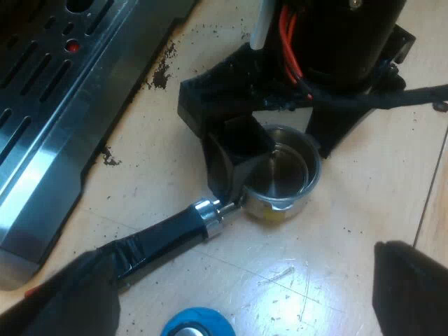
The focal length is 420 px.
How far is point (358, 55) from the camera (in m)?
0.20
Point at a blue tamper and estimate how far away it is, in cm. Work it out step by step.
Location: (199, 324)
Endpoints: (168, 321), (228, 321)
Size in pixels = 228 - 168 = 60 px
True size ≈ 3.8 cm
Distance from the camera = focal length * true size / size in pixels = 420 * 3.8 / 60 = 26.6 cm
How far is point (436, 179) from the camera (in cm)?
31.4
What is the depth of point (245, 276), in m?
0.29
